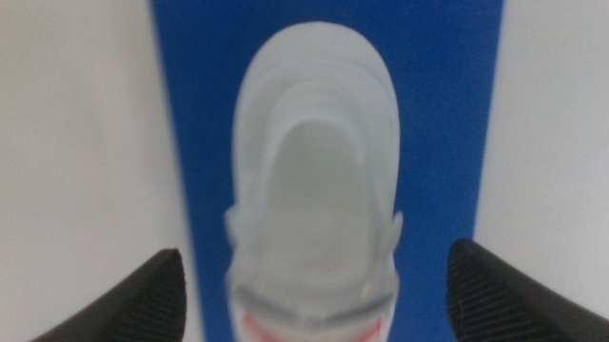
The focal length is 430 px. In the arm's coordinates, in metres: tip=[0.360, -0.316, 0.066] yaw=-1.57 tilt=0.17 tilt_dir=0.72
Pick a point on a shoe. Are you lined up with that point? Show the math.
Shoe: pixel (314, 171)
Where the gripper would land: (332, 212)
Offset right in the picture ≈ -0.007 m
Offset up in the picture ≈ 0.017 m
Picture right, in the arm's axes = (cos(yaw), sin(yaw)) = (cos(-1.57), sin(-1.57)) = (0.001, -1.000)
Picture up, in the arm's axes = (-sin(yaw), cos(yaw)) = (1.000, 0.001)
Move = offset right × picture right + offset up × picture up = -0.007 × (0.001, -1.000) + 0.017 × (1.000, 0.001) = (0.017, 0.007) m
Goal = tip + move = (0.360, -0.316) + (0.017, 0.007) = (0.377, -0.309) m
Length of the move = √(0.017² + 0.007²) = 0.018 m
Lined up (within 0.02 m)? 0.018 < 0.02, so yes
